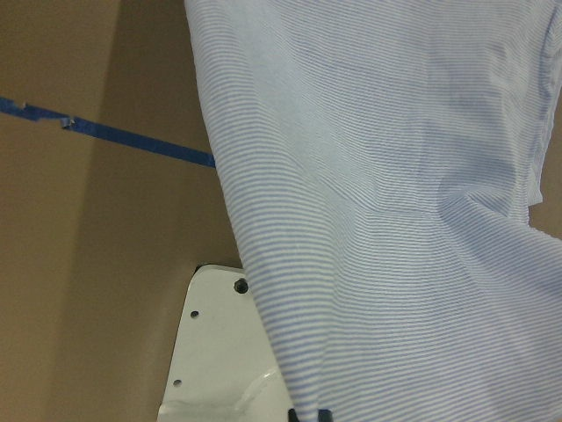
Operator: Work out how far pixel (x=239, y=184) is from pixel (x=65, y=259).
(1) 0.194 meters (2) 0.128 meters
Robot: (1)
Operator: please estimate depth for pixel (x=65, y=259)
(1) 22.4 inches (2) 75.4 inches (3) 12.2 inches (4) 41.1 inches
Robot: (3)
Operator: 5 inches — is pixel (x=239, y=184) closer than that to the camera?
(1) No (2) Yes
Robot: (1)
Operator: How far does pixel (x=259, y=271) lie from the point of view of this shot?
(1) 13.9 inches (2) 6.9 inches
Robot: (2)
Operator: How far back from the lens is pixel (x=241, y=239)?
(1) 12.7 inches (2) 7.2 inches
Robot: (2)
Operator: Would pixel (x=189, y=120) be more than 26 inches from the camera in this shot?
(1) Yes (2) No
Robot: (2)
